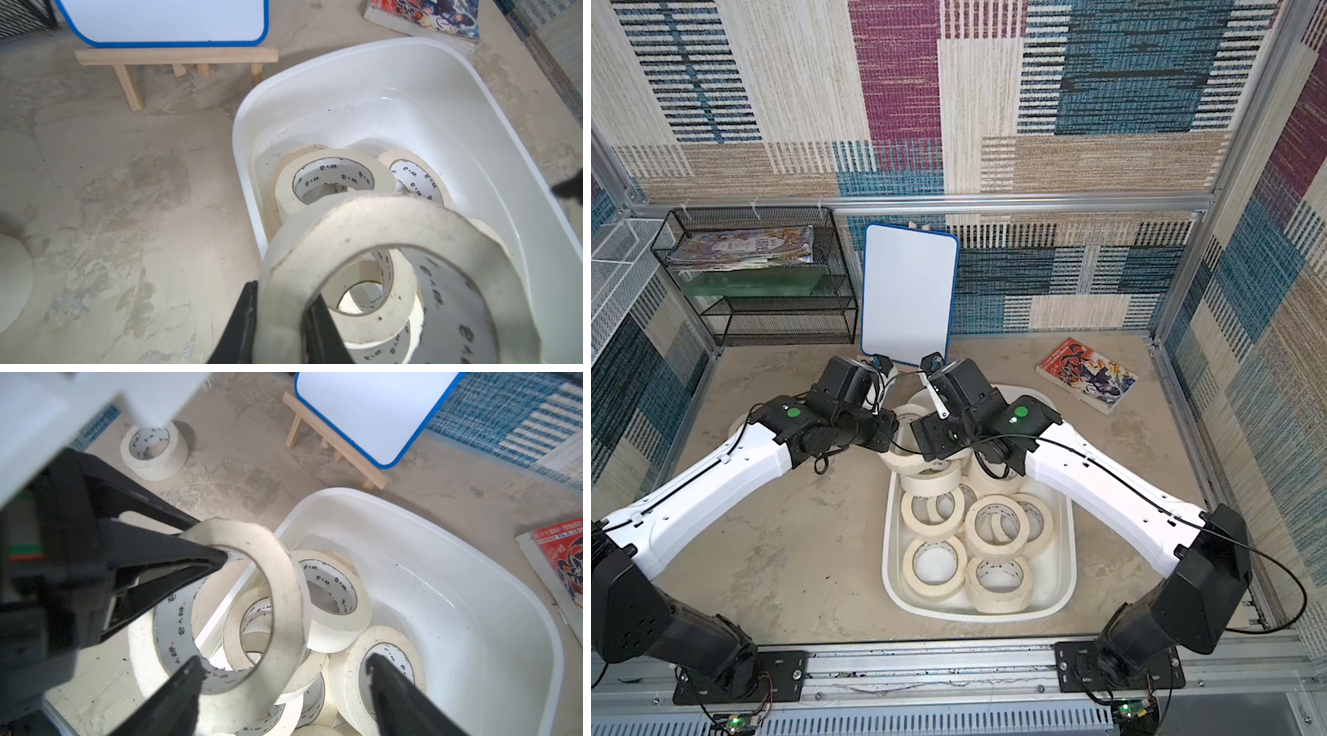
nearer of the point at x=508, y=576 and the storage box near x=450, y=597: the point at x=508, y=576
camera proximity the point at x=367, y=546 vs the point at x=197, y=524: the point at x=197, y=524
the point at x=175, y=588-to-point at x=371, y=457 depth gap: 185 millimeters
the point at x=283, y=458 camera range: 417 millimeters
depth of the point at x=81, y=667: 326 millimeters
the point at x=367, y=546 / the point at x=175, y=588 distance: 304 millimeters
